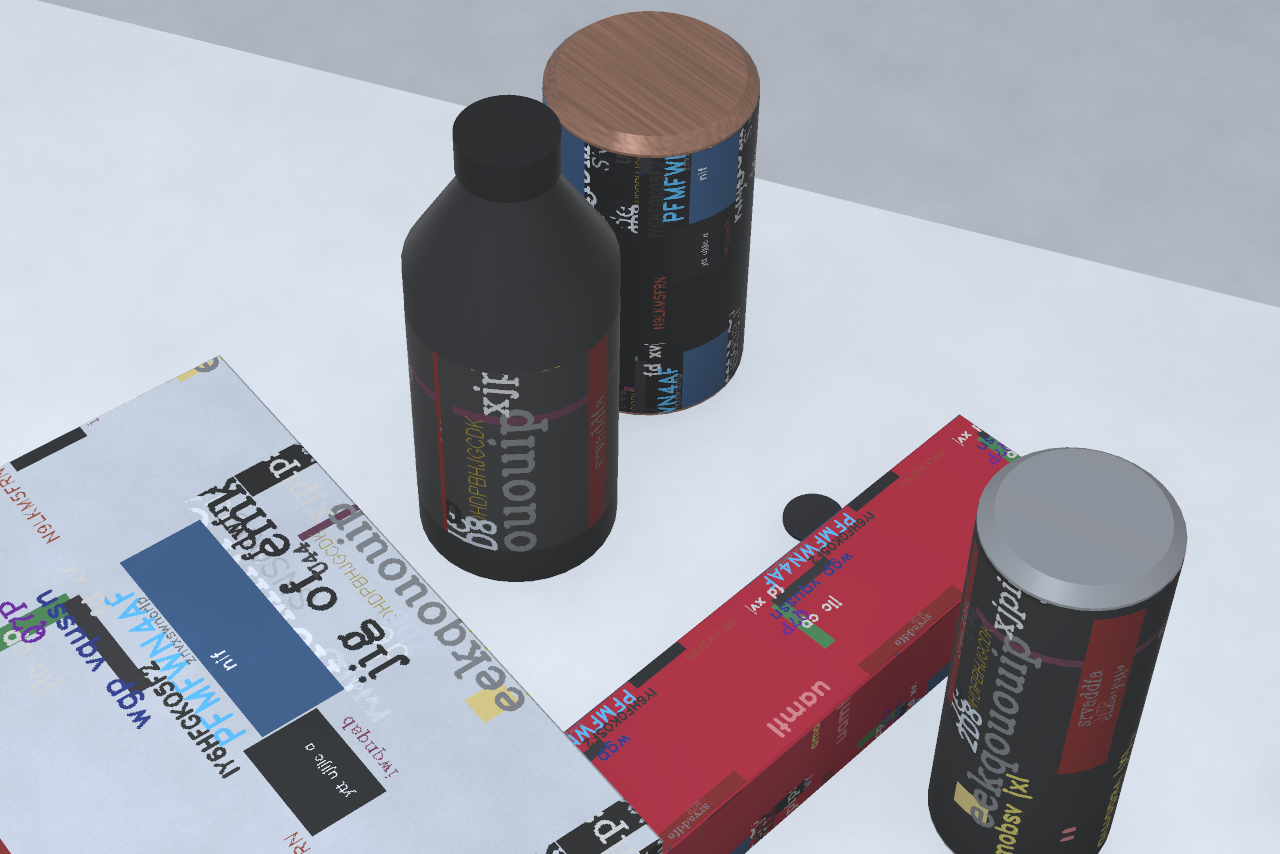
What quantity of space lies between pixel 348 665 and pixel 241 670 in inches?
1.14

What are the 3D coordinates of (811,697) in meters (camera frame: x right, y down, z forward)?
(0.048, 0.076, 0.728)

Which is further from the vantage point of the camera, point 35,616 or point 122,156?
point 122,156

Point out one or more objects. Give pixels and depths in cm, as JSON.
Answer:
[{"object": "can", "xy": [1053, 652], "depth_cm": 64.9}, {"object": "coin", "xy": [808, 514], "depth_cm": 82.0}]

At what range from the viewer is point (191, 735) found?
2.263 ft

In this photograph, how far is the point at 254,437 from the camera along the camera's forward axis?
761 mm

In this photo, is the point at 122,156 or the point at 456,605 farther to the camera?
the point at 122,156

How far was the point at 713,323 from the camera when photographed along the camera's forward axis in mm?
824

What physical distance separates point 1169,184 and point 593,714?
1252mm

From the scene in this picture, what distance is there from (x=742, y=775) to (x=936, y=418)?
18.6cm

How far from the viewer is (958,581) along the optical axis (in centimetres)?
75.7

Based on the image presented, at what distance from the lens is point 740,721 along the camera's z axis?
72.3cm

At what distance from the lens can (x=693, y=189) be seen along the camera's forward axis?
2.539ft

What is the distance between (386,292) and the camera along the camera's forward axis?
0.887 meters

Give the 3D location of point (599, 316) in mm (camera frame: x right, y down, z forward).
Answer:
(-12, -31, 734)

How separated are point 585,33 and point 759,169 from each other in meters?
1.101

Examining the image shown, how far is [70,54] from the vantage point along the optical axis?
96.8 centimetres

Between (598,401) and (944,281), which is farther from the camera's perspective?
(944,281)
